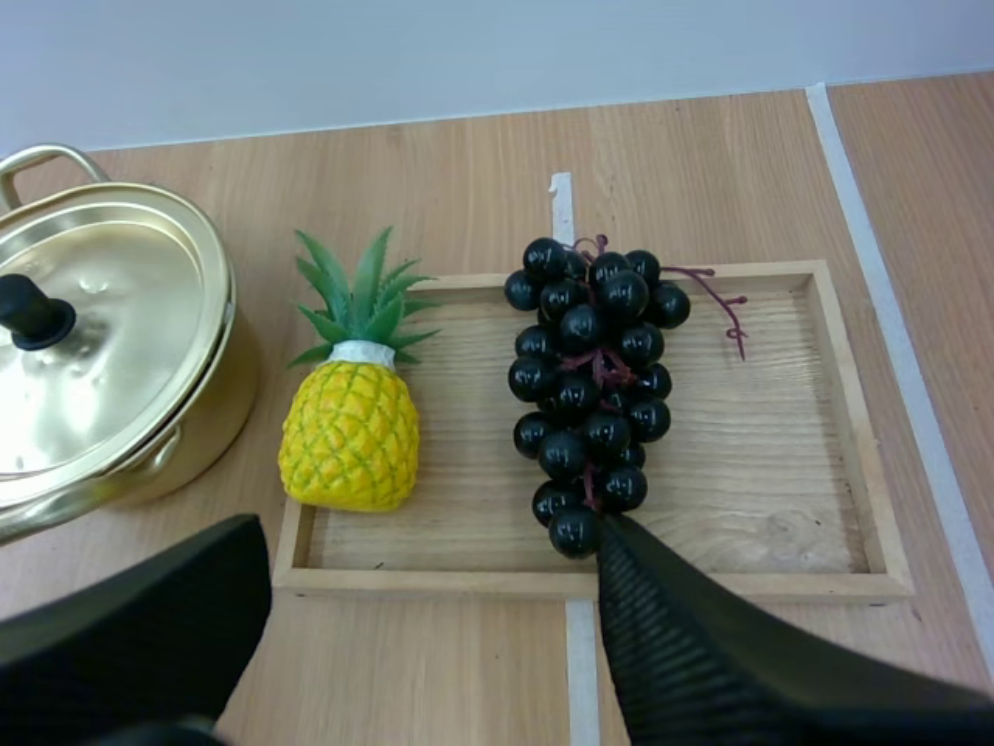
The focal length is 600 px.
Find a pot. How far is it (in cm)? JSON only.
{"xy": [129, 356], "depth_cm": 26.2}
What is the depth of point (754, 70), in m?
0.372
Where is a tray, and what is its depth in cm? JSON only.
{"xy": [768, 488], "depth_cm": 26.9}
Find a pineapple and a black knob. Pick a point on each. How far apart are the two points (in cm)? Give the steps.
Pineapple: pixel (350, 428), depth ≈ 24.3 cm
Black knob: pixel (39, 319), depth ≈ 25.8 cm
Difference in the image plane ≈ 14.7 cm
Depth difference = 25.8 - 24.3 = 1.5 cm
Distance = √(difference in the image plane² + depth difference²) = √(14.7² + 1.5²) = 14.8 cm
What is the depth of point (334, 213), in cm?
38.3
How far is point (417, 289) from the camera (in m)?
0.322
